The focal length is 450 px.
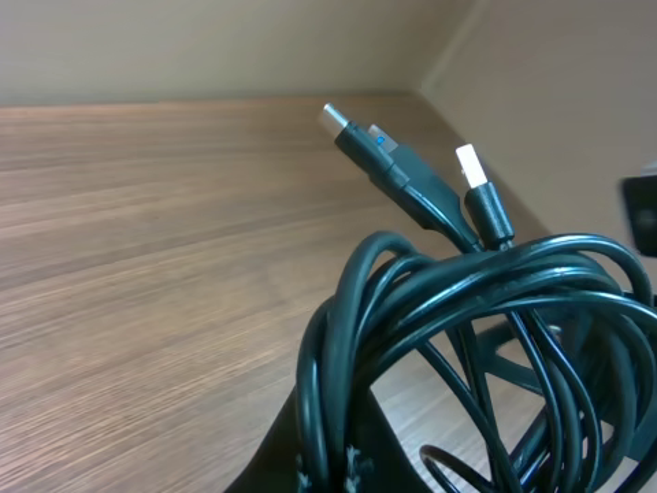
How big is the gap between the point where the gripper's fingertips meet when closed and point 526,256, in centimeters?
5.8

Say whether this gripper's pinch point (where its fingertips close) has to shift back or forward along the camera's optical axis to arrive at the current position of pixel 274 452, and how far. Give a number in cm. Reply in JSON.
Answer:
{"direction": "back", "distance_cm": 2.9}

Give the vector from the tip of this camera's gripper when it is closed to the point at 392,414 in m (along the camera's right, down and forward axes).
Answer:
(0.066, 0.140, 0.363)

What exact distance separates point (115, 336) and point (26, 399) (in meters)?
0.078

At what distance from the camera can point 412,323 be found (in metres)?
0.101

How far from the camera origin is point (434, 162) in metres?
0.809

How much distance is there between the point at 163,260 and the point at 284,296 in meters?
0.132

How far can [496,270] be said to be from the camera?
10.5 cm

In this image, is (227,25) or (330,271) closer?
(330,271)

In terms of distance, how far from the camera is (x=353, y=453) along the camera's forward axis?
0.080m

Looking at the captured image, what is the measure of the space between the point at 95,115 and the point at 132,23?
4.59 inches

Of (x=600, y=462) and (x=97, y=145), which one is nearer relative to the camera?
(x=600, y=462)

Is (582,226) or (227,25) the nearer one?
(227,25)

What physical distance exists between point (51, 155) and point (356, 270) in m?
0.496

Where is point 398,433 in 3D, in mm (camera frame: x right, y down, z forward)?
(72, 190, 448)

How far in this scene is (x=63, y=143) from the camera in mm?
496

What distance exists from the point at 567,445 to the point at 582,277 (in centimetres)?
5.5

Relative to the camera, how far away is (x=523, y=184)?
85.4 cm

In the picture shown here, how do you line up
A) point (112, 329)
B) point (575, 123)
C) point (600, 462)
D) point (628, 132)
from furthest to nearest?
point (575, 123) → point (628, 132) → point (112, 329) → point (600, 462)

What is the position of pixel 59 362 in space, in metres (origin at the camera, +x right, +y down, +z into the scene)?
(-0.219, 0.094, 0.361)

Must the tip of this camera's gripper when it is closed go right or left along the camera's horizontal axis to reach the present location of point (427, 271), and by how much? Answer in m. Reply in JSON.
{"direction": "right", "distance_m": 0.023}

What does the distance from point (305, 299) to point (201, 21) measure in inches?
14.76

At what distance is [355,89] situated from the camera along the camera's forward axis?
33.13 inches

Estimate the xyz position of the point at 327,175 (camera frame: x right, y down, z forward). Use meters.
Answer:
(-0.001, -0.104, 0.657)

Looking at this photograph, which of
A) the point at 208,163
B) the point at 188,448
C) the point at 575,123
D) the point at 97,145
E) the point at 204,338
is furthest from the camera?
the point at 575,123

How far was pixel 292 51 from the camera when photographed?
2.232ft

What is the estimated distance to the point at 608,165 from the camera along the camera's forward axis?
0.736 meters
